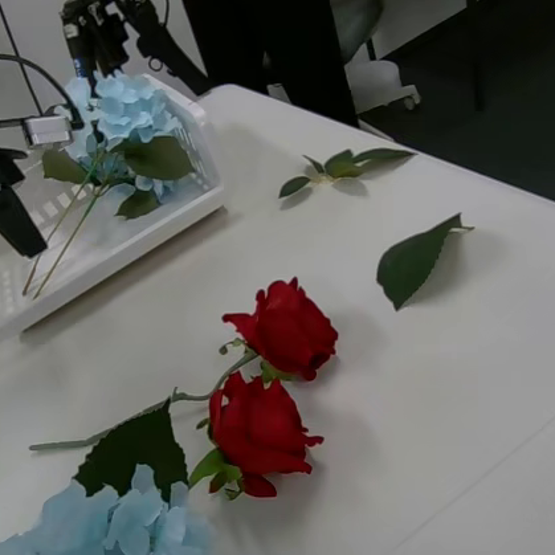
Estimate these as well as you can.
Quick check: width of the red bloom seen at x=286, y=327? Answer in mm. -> about 77mm
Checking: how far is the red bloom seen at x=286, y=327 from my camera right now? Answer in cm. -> about 39.9cm
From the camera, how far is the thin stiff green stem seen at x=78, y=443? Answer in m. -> about 0.474m
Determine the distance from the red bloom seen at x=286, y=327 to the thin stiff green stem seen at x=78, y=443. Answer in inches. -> about 9.0in
